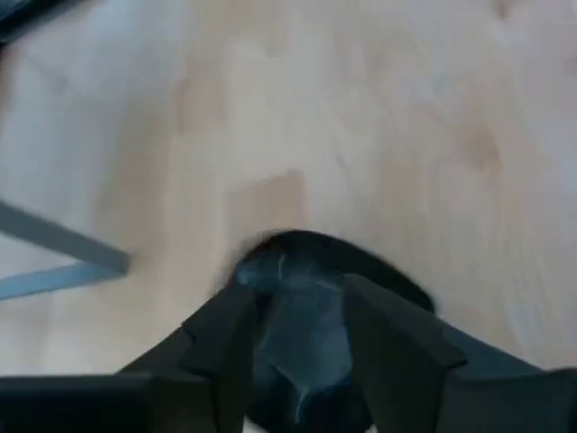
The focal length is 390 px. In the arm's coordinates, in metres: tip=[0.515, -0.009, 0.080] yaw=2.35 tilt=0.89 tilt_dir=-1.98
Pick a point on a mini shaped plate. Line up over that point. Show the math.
Mini shaped plate: at (314, 315)
Where the gripper would land: (353, 331)
Error right in the image ~ -0.011 m
Error up in the image ~ 0.004 m
Image right, in the arm's axes = (cos(yaw), sin(yaw)) = (cos(2.35), sin(2.35)) = (-0.703, 0.711)
Image up, in the arm's axes = (-sin(yaw), cos(yaw)) = (-0.711, -0.703)
Move = error right * image right + error up * image up = -0.011 * (-0.703, 0.711) + 0.004 * (-0.711, -0.703) = (0.005, -0.011) m
New position = tip + move = (0.515, -0.009) + (0.005, -0.011) = (0.520, -0.020) m
Distance to move = sqrt(0.005**2 + (-0.011)**2) = 0.012 m
Lined up before the move (within 0.02 m)? 0.012 < 0.02, so yes
